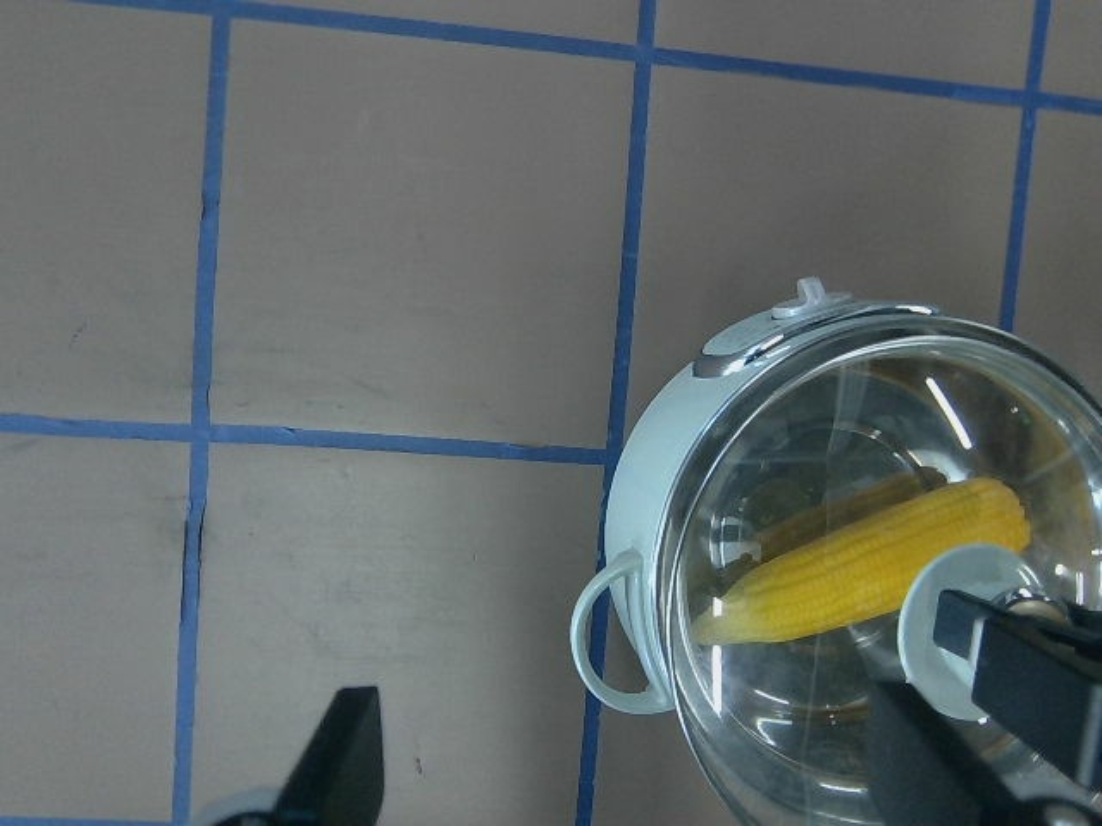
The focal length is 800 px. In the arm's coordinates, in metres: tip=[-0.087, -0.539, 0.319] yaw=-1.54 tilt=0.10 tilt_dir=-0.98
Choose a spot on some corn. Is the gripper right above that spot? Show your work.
Corn: at (851, 575)
Spot straight below the gripper: (532, 485)
Error right in the image ≈ 0.154 m
Error up in the image ≈ -0.037 m
Image right, in the arm's axes = (cos(yaw), sin(yaw)) = (cos(-1.54), sin(-1.54)) = (0.031, -1.000)
Image up, in the arm's axes = (-sin(yaw), cos(yaw)) = (1.000, 0.031)
Move = error right * image right + error up * image up = 0.154 * (0.031, -1.000) + (-0.037) * (1.000, 0.031) = (-0.032, -0.155) m
Target = tip + move = (-0.087, -0.539) + (-0.032, -0.155) = (-0.119, -0.694) m
Length of the move = sqrt((-0.032)^2 + (-0.155)^2) = 0.158 m
Lined up (within 0.02 m)? 0.158 >= 0.02, so no
